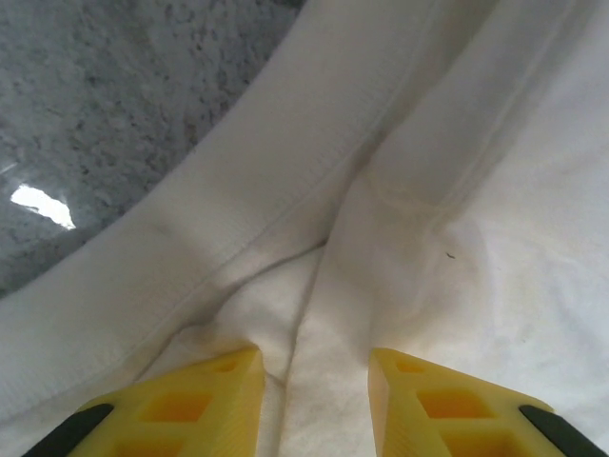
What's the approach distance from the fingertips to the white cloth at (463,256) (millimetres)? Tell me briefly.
I'd say 12 mm.

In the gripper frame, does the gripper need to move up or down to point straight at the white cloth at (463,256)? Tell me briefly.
It's up in the gripper's frame.

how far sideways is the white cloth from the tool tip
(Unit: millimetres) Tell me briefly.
I'd say 37 mm right.

